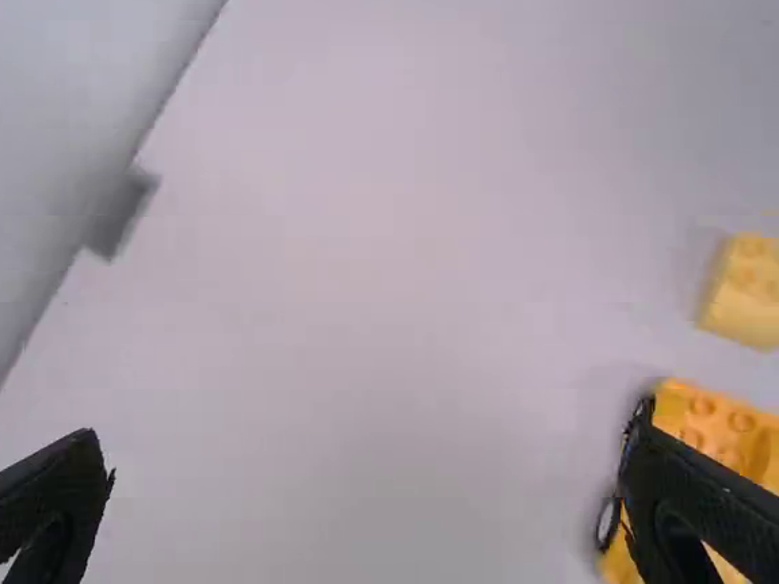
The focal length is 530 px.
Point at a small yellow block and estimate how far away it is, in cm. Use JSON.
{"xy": [745, 292], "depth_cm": 24.5}
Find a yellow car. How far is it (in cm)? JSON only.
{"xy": [716, 428], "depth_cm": 23.0}
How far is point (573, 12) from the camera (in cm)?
32.5
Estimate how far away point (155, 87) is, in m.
0.39
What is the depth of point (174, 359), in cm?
32.5
